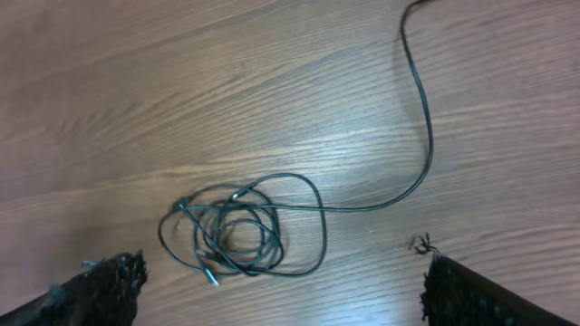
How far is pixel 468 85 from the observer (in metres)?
0.386

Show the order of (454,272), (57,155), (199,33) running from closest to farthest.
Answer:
(454,272)
(199,33)
(57,155)

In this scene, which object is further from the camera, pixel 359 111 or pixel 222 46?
pixel 222 46

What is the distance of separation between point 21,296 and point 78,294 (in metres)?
0.651

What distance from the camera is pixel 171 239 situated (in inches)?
18.24

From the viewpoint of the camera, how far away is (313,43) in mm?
430

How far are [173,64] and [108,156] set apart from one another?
0.621ft

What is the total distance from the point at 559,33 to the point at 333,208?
362mm

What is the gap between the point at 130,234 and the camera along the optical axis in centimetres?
47.8

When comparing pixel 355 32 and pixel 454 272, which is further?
pixel 355 32

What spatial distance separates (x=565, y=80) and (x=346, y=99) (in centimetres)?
26.8

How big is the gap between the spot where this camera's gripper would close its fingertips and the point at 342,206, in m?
0.329

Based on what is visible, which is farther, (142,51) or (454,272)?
(142,51)

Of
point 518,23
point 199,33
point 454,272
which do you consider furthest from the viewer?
point 199,33

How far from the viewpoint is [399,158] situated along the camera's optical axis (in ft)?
1.313

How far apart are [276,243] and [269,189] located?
7.8 cm

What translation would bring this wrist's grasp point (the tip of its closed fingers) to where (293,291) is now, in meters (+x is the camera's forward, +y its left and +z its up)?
(0.328, -0.009, -0.152)

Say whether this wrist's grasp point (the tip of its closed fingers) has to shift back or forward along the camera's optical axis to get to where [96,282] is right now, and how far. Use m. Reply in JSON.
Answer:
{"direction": "back", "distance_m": 0.023}

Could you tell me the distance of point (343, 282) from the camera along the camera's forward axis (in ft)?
1.343

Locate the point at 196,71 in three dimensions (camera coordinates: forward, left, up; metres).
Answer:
(0.465, 0.144, 0.142)

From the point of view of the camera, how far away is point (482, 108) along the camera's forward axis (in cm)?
38.2

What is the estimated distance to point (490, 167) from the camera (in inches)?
14.86

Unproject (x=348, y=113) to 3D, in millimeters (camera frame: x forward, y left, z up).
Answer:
(416, -86, 68)

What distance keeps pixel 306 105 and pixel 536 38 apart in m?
0.305

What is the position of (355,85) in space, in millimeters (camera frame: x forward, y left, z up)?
(415, -97, 108)

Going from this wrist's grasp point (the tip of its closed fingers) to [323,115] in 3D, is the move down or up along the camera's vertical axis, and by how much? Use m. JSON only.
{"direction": "up", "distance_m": 0.101}

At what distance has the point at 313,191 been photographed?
422 mm
